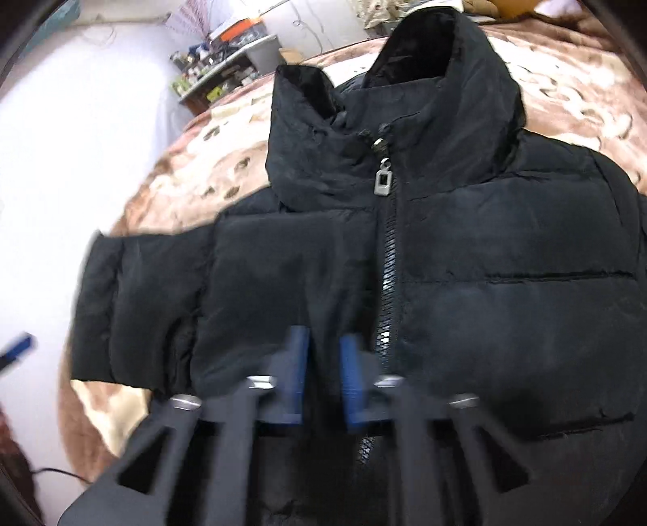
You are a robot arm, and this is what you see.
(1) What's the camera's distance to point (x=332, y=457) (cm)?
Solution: Roughly 10.1 cm.
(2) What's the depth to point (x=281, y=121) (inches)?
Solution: Roughly 9.8 in.
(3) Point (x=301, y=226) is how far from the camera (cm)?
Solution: Roughly 16.7 cm.
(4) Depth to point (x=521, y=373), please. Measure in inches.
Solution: Roughly 3.2 in.
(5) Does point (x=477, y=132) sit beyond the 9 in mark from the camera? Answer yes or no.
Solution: No.
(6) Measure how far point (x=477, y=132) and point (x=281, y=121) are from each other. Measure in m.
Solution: Roughly 0.214 m.
